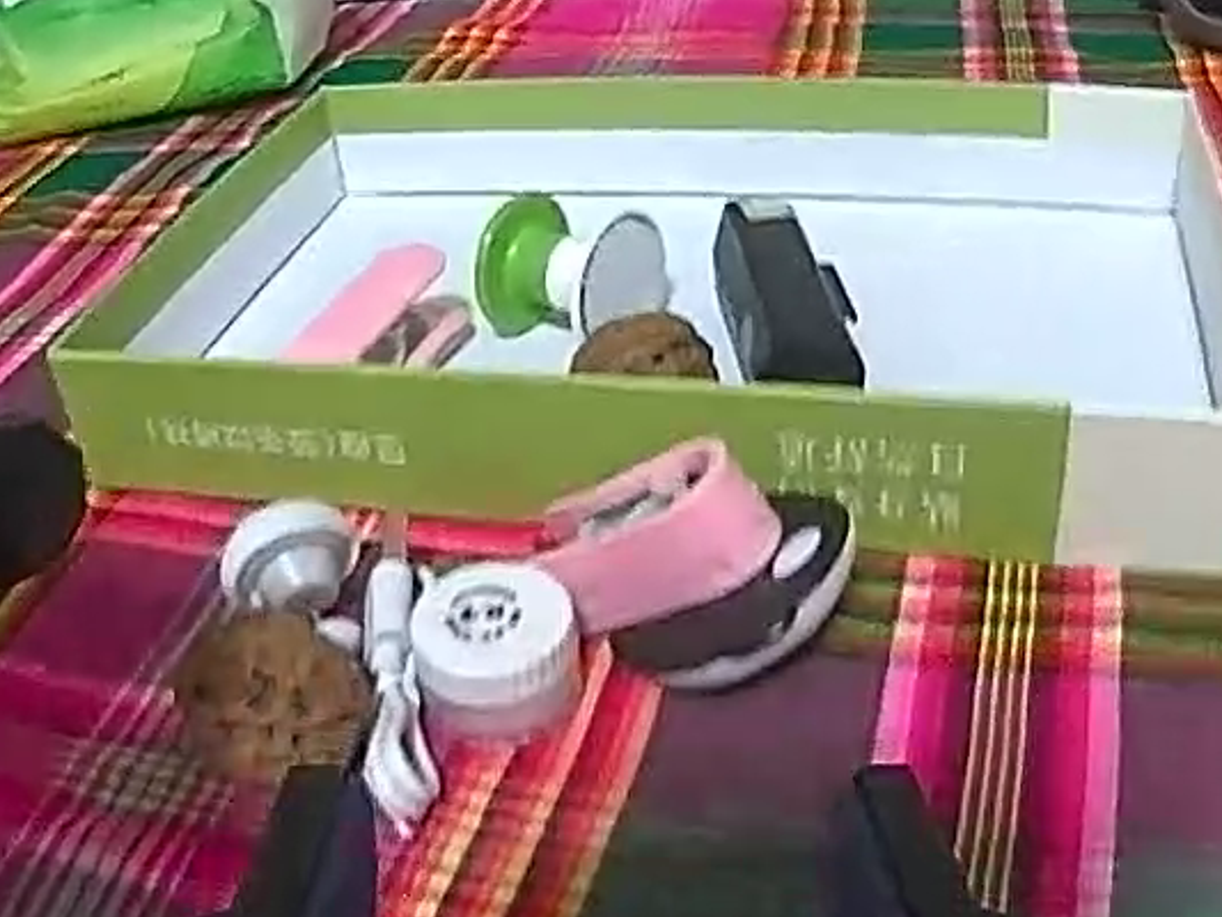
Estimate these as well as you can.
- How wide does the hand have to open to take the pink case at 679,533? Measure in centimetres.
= 3.7
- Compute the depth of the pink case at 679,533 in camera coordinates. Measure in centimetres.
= 22.6
